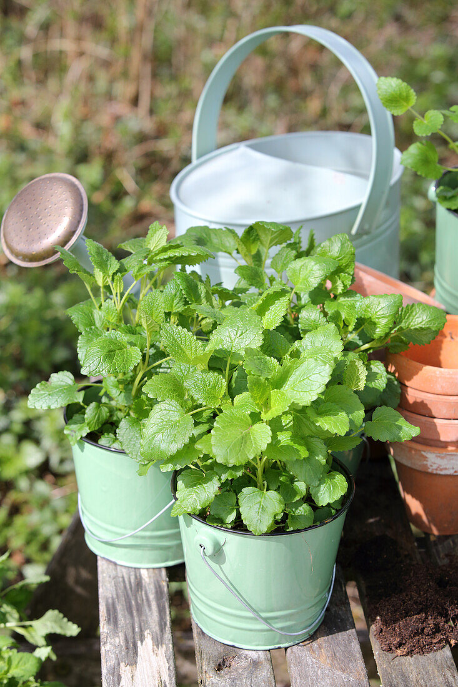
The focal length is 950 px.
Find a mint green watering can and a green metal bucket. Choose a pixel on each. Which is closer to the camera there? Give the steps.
Mint green watering can: pixel (294, 170), depth: about 97.1 cm
Green metal bucket: pixel (261, 579), depth: about 69.4 cm
Compare the depths: 69.4 < 97.1
Closer: green metal bucket
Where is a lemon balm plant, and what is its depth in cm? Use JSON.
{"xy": [119, 396], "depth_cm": 75.3}
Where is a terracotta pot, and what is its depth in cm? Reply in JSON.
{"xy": [387, 286], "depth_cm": 86.3}
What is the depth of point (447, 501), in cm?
79.7
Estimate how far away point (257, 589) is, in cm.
69.9
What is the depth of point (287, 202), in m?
0.94
